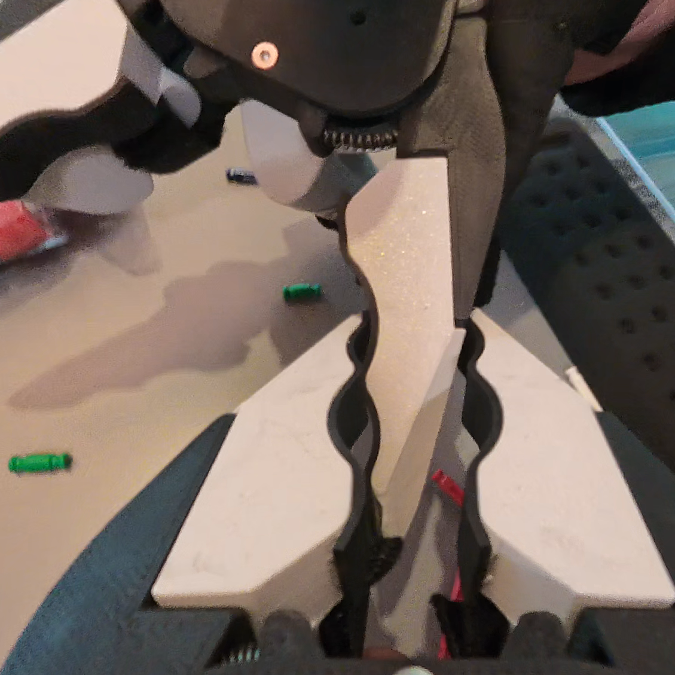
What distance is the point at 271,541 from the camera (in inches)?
2.77

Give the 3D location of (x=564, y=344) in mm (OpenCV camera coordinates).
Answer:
(122, 4, 236)

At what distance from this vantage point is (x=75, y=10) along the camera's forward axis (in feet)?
0.437

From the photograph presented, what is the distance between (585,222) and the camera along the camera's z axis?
0.255 meters

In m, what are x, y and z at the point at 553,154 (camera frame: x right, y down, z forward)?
(0.135, -0.110, 0.280)

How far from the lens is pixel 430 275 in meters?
0.111

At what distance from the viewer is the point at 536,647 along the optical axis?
2.01 inches

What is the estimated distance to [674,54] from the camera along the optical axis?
0.571 ft

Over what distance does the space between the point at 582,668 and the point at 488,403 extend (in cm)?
5.3

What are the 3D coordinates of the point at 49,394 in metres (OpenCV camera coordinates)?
(-0.108, 0.024, 0.211)

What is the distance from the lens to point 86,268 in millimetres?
242

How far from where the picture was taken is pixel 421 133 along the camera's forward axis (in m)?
0.114

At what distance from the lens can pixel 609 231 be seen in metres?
0.253

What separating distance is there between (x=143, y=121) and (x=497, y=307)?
0.581 ft
